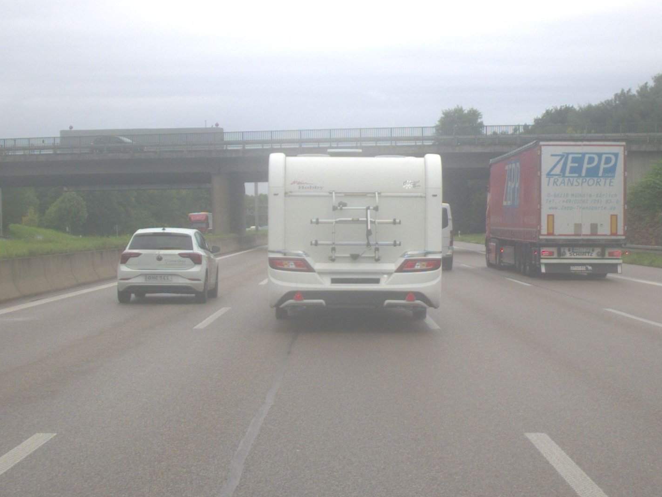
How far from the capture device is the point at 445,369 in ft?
56.6

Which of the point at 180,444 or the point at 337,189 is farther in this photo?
the point at 337,189

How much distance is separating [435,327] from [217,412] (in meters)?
8.39

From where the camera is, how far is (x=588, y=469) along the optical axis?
10126 mm

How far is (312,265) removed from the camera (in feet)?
69.0

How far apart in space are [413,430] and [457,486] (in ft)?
8.36

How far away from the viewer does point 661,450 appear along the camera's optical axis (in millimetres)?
10756

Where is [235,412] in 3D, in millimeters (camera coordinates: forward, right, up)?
(13075, -781, -1326)

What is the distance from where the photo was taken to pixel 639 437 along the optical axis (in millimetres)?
11597

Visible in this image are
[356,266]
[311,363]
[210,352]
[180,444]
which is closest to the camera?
[180,444]

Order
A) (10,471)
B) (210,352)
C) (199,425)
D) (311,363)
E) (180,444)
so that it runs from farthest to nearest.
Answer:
(210,352) → (311,363) → (199,425) → (180,444) → (10,471)

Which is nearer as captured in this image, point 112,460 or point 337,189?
point 112,460

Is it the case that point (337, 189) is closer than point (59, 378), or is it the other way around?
point (59, 378)

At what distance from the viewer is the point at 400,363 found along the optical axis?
58.9ft

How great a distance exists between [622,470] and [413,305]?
440 inches

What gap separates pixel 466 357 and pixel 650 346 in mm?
3084

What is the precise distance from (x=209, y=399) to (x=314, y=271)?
7.14 metres

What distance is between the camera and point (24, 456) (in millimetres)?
10446

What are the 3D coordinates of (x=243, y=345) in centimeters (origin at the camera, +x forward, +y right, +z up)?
(2011, -110, -121)

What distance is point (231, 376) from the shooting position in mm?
16045

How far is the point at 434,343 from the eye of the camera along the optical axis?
69.2 ft

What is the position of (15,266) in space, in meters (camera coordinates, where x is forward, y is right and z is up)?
(31.42, -6.16, -0.35)

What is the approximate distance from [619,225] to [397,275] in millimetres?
24709
